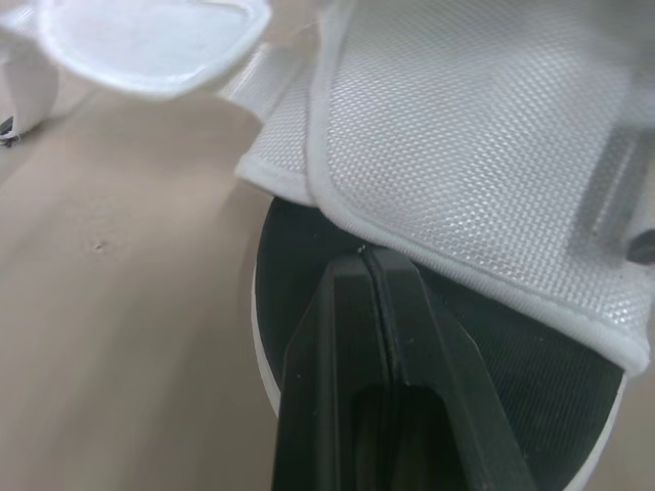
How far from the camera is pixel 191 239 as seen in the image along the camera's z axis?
146 millimetres

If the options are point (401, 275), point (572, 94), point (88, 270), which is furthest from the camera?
point (88, 270)

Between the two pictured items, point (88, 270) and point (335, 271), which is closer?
point (335, 271)

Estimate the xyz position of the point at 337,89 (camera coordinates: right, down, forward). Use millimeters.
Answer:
(2, -42, 108)

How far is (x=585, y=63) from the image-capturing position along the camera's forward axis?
0.097 metres

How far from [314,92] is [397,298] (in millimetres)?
69

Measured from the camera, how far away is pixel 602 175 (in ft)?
0.297

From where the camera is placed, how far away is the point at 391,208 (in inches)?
3.69

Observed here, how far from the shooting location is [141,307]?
0.428ft

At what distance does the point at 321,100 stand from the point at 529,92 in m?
0.052

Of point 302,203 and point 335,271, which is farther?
point 302,203

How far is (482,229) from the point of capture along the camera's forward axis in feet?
0.292

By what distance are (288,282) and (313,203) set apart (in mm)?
21

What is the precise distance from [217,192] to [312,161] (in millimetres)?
71

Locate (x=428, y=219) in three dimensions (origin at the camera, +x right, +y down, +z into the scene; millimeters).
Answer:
(22, -6, 91)

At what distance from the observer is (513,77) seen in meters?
0.098

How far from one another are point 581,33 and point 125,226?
160 millimetres

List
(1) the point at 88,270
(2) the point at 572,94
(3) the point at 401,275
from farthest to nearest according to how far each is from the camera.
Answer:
(1) the point at 88,270, (2) the point at 572,94, (3) the point at 401,275

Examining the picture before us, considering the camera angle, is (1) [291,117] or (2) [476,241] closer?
(2) [476,241]

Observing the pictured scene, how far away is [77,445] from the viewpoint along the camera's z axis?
10.6cm

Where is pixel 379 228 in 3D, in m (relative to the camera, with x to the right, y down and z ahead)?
(0.012, -0.004, 0.093)

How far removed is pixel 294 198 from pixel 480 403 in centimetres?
6.6

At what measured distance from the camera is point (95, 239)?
155 mm
